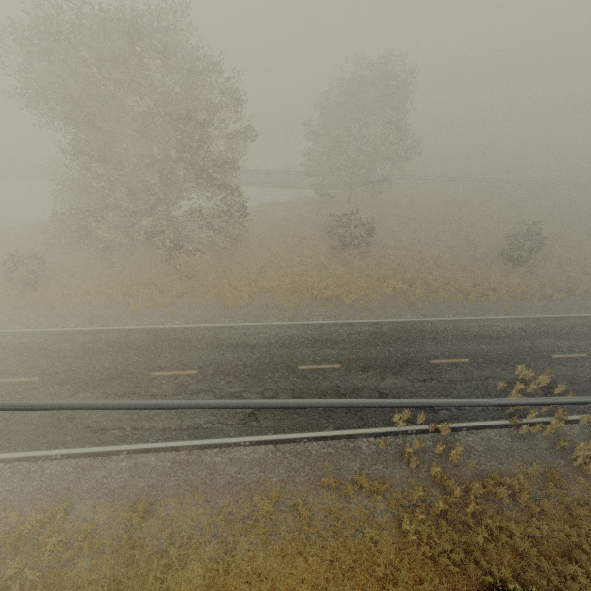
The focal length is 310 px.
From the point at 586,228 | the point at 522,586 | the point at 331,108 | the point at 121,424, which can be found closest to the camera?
the point at 522,586

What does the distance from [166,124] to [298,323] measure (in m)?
13.6

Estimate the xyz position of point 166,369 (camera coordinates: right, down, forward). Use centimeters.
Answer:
(-657, 375, 1566)

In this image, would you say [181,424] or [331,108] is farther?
[331,108]

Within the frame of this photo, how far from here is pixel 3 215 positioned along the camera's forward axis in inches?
1176

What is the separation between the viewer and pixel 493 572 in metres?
10.4

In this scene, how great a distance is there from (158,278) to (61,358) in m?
8.23

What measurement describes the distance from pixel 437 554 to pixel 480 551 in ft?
6.01

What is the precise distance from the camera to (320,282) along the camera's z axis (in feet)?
77.3

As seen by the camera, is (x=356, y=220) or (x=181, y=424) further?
(x=356, y=220)

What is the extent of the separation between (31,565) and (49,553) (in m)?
0.81

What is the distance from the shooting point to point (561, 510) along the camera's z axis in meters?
12.0

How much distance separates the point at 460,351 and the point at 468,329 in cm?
250

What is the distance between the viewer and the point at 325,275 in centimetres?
2441

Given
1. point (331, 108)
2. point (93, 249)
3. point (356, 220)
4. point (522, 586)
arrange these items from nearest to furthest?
point (522, 586) → point (93, 249) → point (356, 220) → point (331, 108)

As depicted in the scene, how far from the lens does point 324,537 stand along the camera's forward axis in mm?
10807

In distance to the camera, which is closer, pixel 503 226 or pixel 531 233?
pixel 531 233

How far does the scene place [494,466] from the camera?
43.2 feet
